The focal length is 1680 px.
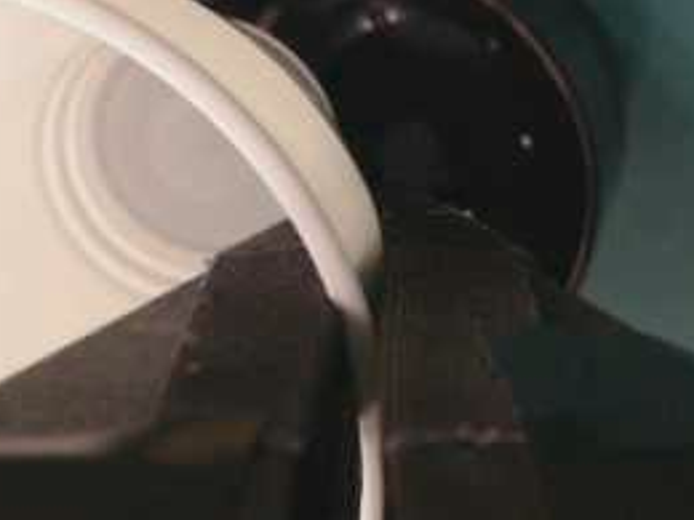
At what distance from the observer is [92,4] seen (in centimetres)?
10.9

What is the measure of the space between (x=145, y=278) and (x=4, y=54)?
0.092 feet

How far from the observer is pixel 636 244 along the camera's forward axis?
0.985 feet

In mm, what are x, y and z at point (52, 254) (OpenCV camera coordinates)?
(-29, -1, 165)

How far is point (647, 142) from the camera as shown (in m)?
0.295

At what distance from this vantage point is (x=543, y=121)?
280mm

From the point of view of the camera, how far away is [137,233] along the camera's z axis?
169 mm

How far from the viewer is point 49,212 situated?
165 millimetres

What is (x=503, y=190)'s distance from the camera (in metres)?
0.286

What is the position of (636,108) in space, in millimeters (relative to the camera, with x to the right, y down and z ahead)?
(51, -27, 294)

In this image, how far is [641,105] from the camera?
11.57 inches

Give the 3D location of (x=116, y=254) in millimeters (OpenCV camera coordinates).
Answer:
(-23, -1, 168)

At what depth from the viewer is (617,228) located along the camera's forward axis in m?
0.300
